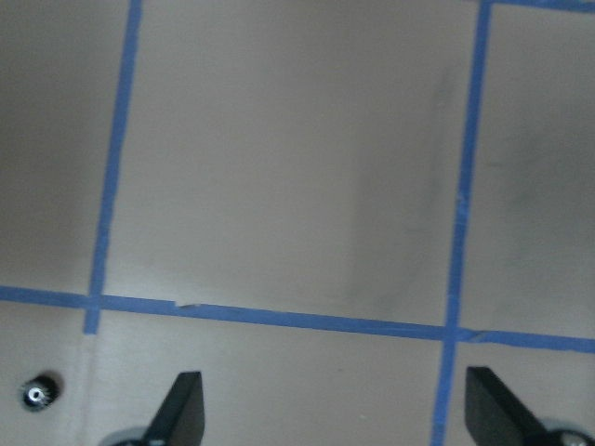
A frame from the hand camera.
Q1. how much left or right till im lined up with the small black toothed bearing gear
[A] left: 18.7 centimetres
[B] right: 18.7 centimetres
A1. [A] left: 18.7 centimetres

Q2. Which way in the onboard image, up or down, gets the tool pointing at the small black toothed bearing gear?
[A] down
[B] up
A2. [A] down

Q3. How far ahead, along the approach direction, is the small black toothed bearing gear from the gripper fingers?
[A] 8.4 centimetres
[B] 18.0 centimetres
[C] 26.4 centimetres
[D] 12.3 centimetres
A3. [D] 12.3 centimetres

